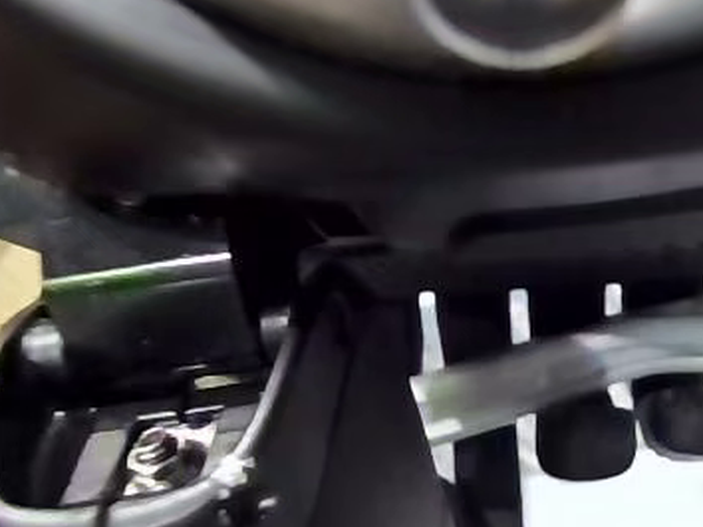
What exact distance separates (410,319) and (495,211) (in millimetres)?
27

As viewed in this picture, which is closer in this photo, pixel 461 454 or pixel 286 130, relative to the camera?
pixel 286 130

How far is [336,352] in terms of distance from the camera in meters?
0.063

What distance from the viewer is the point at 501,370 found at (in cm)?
9.7

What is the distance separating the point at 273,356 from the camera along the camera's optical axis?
6.2 cm

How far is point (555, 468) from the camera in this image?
10.8cm

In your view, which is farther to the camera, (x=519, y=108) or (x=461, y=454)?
(x=461, y=454)

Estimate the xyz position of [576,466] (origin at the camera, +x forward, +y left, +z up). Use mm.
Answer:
(106, -43, -38)

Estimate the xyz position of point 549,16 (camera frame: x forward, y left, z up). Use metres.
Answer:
(0.046, -0.015, 0.018)

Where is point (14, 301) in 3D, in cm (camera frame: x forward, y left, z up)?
(47.6, 23.3, -3.0)

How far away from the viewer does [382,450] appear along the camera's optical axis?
0.218ft

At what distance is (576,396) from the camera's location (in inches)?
3.92

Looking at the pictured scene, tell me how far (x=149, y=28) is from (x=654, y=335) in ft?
0.274

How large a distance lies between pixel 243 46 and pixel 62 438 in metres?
0.041

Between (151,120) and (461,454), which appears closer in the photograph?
(151,120)

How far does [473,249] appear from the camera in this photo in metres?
0.062

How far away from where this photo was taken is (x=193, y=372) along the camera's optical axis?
0.208 feet

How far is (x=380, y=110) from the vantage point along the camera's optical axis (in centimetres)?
5.0

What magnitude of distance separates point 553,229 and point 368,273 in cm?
2.0
